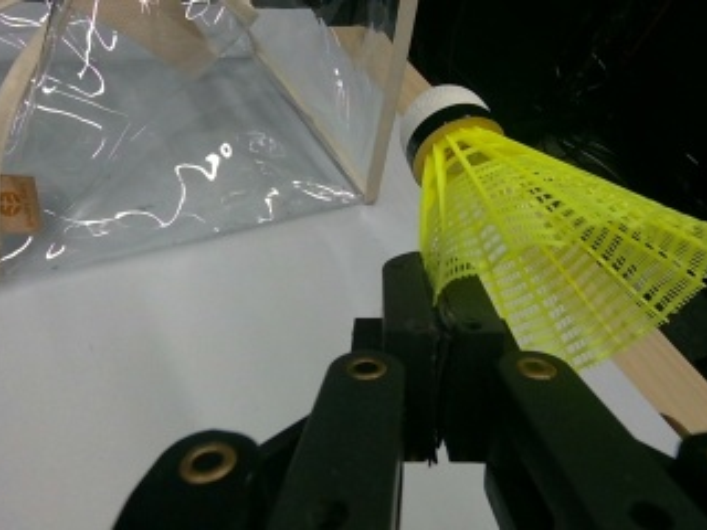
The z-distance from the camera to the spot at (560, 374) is 6.8 centimeters.
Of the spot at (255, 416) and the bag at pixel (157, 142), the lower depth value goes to the spot at (255, 416).
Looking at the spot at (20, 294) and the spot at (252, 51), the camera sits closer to the spot at (20, 294).
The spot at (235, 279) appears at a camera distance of 30.2 centimeters.
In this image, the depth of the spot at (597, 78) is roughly 166.7 centimeters.
